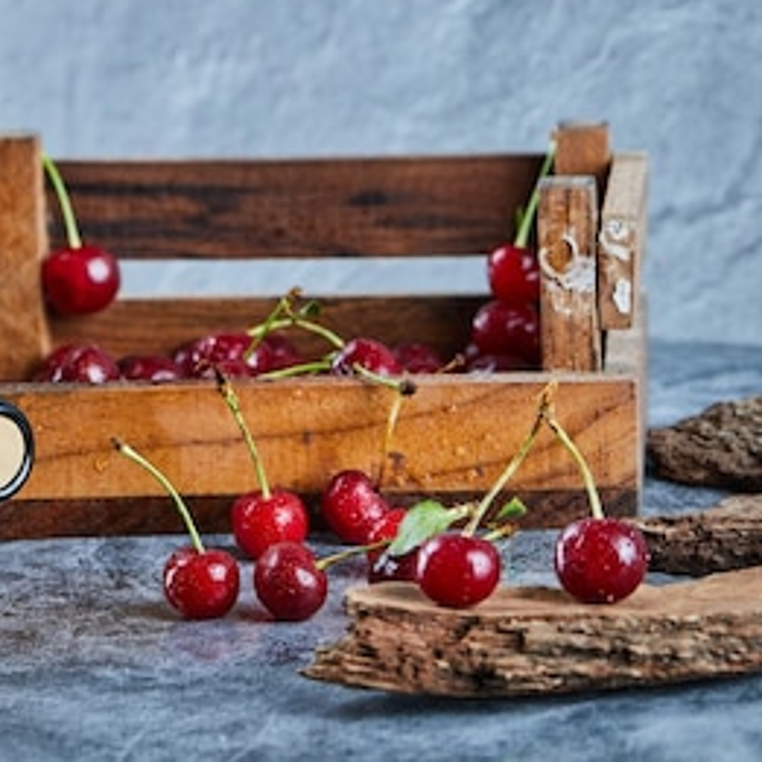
<question>If I drew a straight line from the cherry on table near x=264, y=500 to the wooden crate near x=310, y=413, how long would it be (millimeters)? Roughly is fine.</question>
<answer>37mm</answer>
<question>What is the longest dimension of the cherry on table near x=264, y=500 (millimeters)? Roughly is fine.</question>
<answer>44mm</answer>
